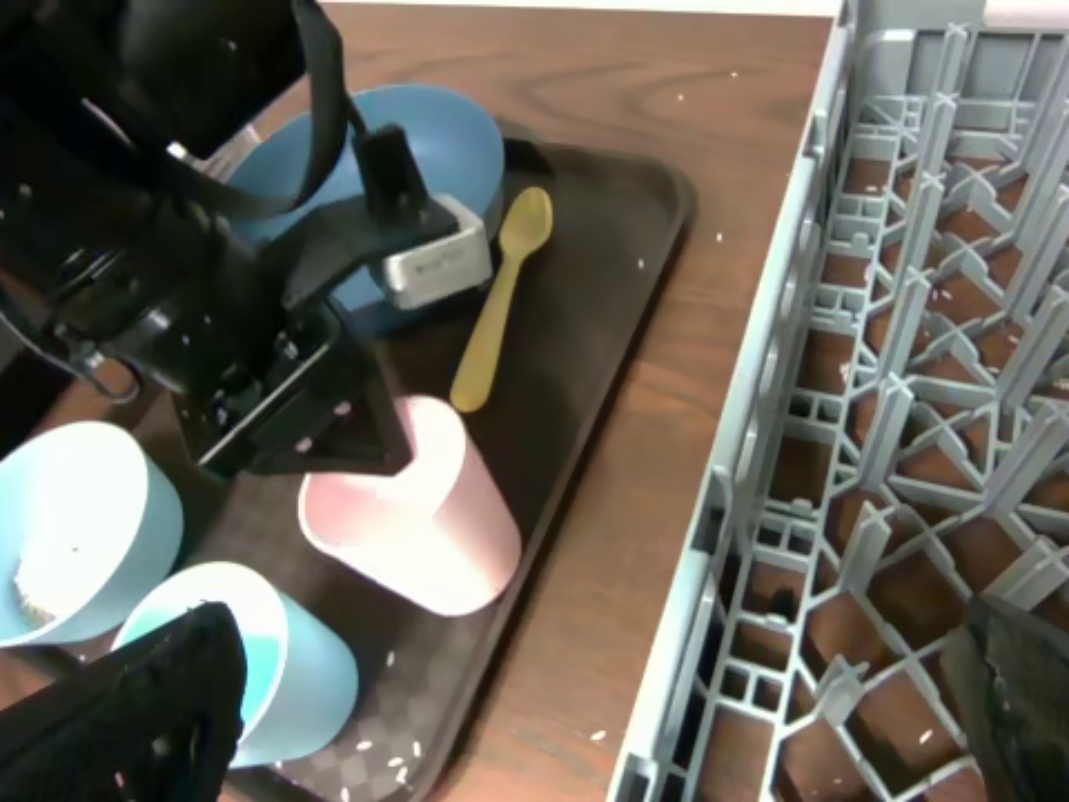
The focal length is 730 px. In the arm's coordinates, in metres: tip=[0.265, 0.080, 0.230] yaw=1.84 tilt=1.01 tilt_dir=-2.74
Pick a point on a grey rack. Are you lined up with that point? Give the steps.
Grey rack: pixel (1047, 419)
Going straight down, the gripper lands at: (705, 792)
Error right in the image ≈ 0.133 m
Error up in the image ≈ 0.106 m
Image right, in the arm's axes = (cos(yaw), sin(yaw)) = (cos(1.84), sin(1.84)) = (-0.266, 0.964)
Image up, in the arm's axes = (-sin(yaw), cos(yaw)) = (-0.964, -0.266)
Move = error right · image right + error up · image up = 0.133 · (-0.266, 0.964) + 0.106 · (-0.964, -0.266) = (-0.138, 0.100) m
Target = tip + move = (0.265, 0.080) + (-0.138, 0.100) = (0.127, 0.180) m
Length of the move = √((-0.138)² + 0.100²) = 0.170 m
Lined up (within 0.02 m)? 0.170 ≥ 0.02, so no
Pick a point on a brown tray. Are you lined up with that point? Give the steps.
Brown tray: pixel (622, 199)
Going straight down, the gripper lands at: (705, 792)
Error right in the image ≈ -0.023 m
Error up in the image ≈ 0.336 m
Image right, in the arm's axes = (cos(yaw), sin(yaw)) = (cos(1.84), sin(1.84)) = (-0.266, 0.964)
Image up, in the arm's axes = (-sin(yaw), cos(yaw)) = (-0.964, -0.266)
Move = error right · image right + error up · image up = -0.023 · (-0.266, 0.964) + 0.336 · (-0.964, -0.266) = (-0.318, -0.112) m
Target = tip + move = (0.265, 0.080) + (-0.318, -0.112) = (-0.053, -0.032) m
Length of the move = √((-0.318)² + (-0.112)²) = 0.337 m
Lined up (within 0.02 m)? 0.337 ≥ 0.02, so no
